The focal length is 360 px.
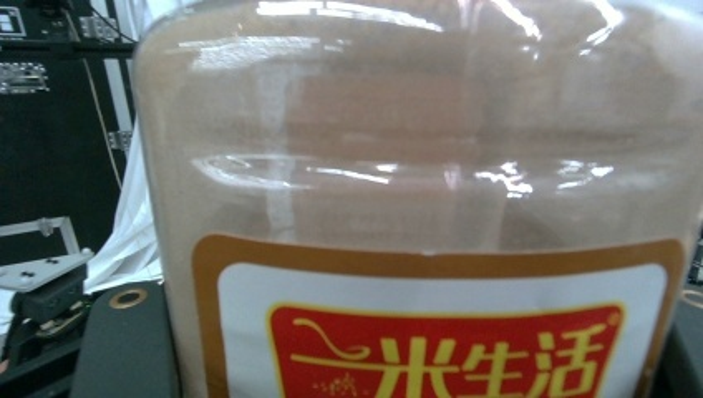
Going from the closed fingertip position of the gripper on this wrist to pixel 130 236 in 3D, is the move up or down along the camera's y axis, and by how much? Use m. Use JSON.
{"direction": "down", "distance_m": 0.150}

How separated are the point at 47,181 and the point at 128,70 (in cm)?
56.0

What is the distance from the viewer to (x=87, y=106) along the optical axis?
1465 mm

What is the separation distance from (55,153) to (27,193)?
186 millimetres

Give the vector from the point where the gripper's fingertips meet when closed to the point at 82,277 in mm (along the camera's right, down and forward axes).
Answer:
(-262, 65, 224)

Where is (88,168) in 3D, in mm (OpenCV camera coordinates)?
(-1116, -135, 1524)

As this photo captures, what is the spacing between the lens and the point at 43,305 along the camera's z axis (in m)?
0.309

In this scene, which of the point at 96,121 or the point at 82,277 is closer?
the point at 82,277

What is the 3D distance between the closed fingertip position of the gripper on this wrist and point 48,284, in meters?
0.350

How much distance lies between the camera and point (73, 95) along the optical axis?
143.0 centimetres

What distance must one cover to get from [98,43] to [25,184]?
879 mm

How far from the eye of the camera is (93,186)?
1552 millimetres

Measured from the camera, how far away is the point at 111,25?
4.621 ft

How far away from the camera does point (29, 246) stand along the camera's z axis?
145.8 centimetres

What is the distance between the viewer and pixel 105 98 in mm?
1490

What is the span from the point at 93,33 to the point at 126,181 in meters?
0.587

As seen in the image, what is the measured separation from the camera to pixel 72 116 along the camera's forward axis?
1446mm

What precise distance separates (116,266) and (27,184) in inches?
18.00

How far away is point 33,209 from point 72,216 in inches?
4.98

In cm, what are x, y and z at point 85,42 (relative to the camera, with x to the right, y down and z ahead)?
(-66.5, -39.6, 89.6)

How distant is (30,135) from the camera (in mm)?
1382

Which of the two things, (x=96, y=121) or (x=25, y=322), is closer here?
(x=25, y=322)

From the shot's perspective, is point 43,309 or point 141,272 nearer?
point 43,309

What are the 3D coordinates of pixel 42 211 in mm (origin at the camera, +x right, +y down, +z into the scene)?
(-1263, 48, 1464)
